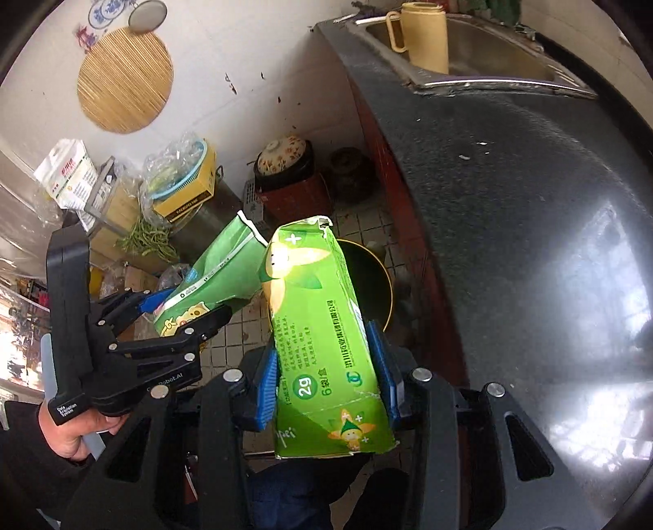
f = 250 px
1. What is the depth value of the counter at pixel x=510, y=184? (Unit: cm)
about 16.1 centimetres
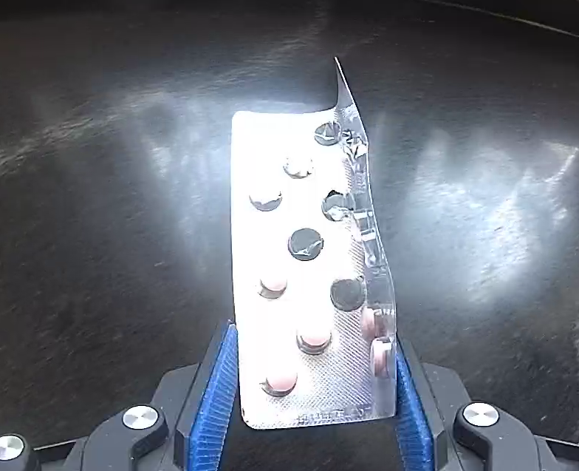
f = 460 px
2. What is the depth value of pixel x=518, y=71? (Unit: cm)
about 31.4 centimetres
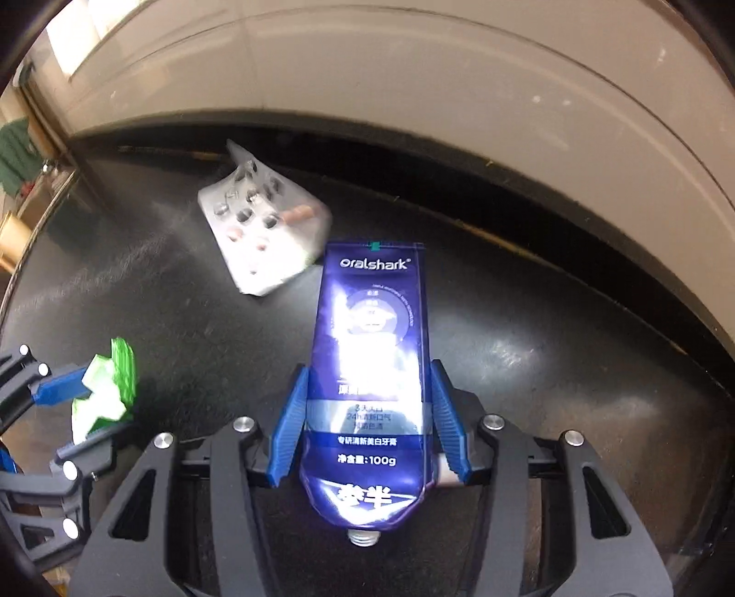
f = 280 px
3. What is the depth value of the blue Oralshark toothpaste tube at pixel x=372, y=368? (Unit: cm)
about 11.3 centimetres
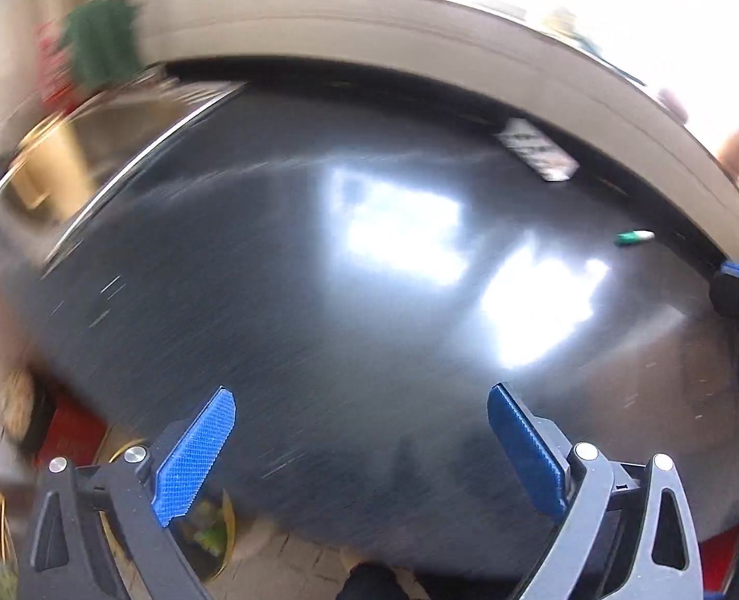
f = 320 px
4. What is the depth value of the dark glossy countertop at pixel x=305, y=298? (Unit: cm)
about 21.6 centimetres
